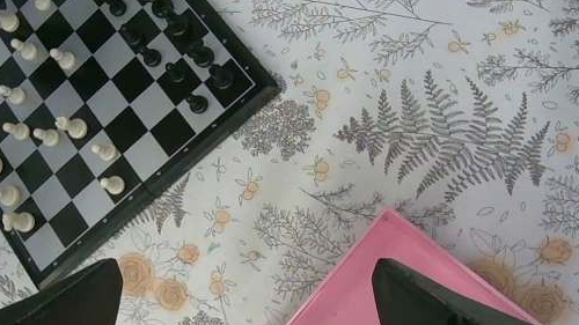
Operator: A graduated filter darkens the photo progressively toward its top edge. Which of the small round-headed cream-white pawn at (114, 185) or the tiny cream-white pawn at (27, 50) gets darkened more?
Robot: The tiny cream-white pawn
Operator: The arm nudges the small round-headed cream-white pawn at (114, 185) directly toward the tiny cream-white pawn at (27, 50). In which image direction does the small round-headed cream-white pawn at (114, 185) move, right or left?
Robot: Left
Operator: Someone facing the camera is told to glance toward the small round-headed cream-white pawn at (114, 185). With 12 o'clock straight ahead, should they glance nearer 3 o'clock or 9 o'clock?
Robot: 3 o'clock
Operator: Is the tiny cream-white pawn at (27, 50) closest to the left or right edge of the photo?
Robot: Left
